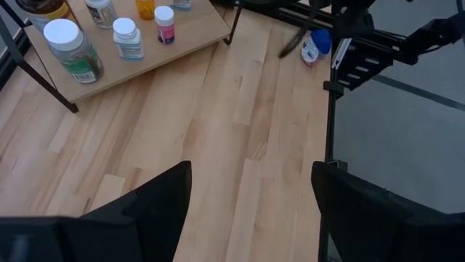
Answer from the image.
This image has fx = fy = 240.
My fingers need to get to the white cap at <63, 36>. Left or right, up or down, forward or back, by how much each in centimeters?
28.4 centimeters left; 7.4 centimeters up; 30.5 centimeters forward
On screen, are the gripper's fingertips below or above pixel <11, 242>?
Above
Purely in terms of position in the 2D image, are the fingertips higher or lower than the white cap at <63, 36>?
Lower
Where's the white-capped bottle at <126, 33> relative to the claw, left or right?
Left
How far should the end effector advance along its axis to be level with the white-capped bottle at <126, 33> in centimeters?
Approx. 37.4 centimeters
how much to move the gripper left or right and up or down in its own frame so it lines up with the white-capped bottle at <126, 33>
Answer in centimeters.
21.1 centimeters left; 8.1 centimeters up
